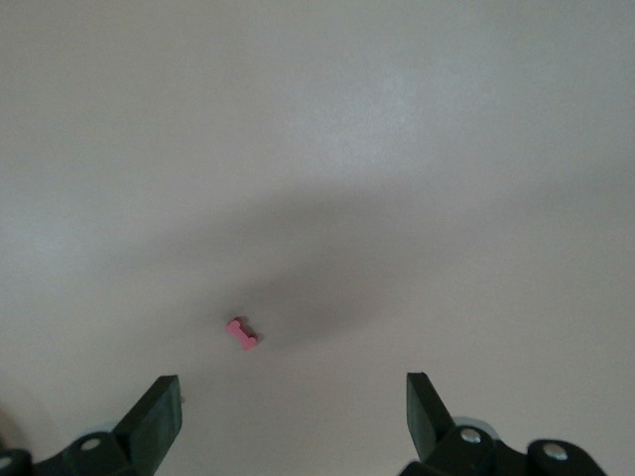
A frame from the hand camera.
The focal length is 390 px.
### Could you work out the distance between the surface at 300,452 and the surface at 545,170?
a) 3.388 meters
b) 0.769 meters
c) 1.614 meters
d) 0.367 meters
d

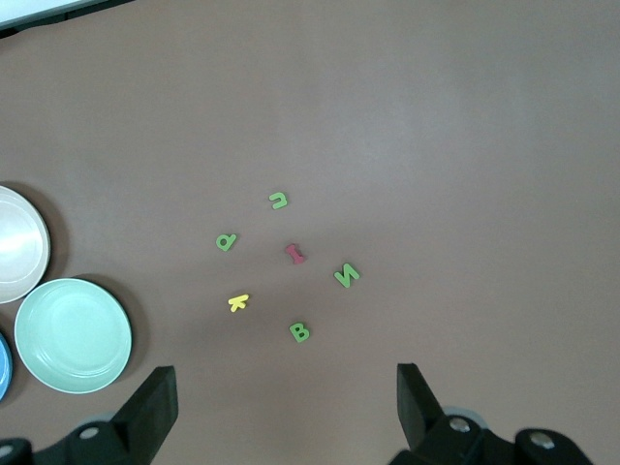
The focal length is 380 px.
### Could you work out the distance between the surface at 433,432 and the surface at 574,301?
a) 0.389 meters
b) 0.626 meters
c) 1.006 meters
b

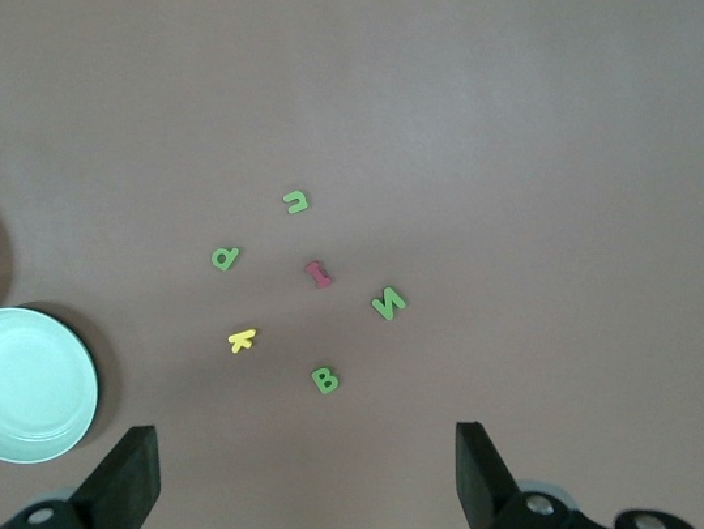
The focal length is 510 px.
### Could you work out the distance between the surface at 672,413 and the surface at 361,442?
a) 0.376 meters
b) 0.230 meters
a

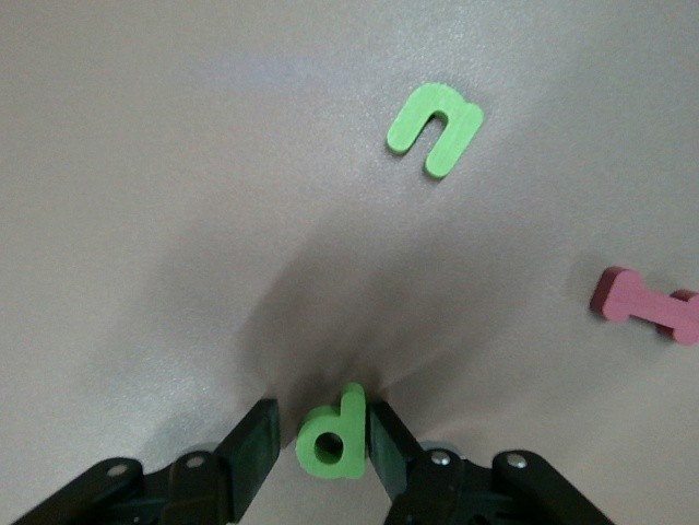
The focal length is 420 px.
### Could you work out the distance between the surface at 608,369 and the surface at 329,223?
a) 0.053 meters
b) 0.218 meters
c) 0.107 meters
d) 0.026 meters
c

